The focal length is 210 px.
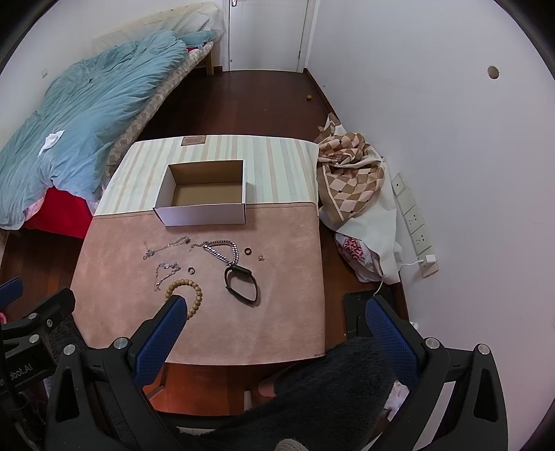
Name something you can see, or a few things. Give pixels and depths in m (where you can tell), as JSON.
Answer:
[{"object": "wall socket strip", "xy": [414, 222], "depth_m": 0.712}, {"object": "wooden bead bracelet", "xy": [198, 295]}, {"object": "empty white cardboard box", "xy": [203, 210], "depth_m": 0.383}, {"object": "checkered cloth", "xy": [350, 173], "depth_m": 0.894}, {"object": "thick silver chain", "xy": [222, 251]}, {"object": "black band", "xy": [242, 284]}]

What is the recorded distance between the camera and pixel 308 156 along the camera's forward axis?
0.57 meters

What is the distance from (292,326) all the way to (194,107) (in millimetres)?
1787

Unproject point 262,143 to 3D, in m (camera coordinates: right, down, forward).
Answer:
(-0.037, -0.265, 0.574)

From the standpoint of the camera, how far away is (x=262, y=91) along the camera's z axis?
1638 mm

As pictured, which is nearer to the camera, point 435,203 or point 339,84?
point 435,203

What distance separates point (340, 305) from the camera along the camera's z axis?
0.82 m

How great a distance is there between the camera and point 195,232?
0.42 metres

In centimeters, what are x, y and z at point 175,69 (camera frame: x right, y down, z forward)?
(-60.6, -100.6, 89.3)

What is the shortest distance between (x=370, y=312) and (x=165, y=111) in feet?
6.45

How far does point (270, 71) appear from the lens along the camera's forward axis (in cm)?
195.7

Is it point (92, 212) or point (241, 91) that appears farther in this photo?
point (241, 91)

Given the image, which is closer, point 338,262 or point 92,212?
point 92,212

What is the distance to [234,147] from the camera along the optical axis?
557mm

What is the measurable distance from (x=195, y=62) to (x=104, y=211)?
4.666 feet

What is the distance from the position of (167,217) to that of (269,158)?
304 mm

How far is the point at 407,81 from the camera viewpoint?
586 mm

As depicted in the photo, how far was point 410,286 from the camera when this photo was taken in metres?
0.73
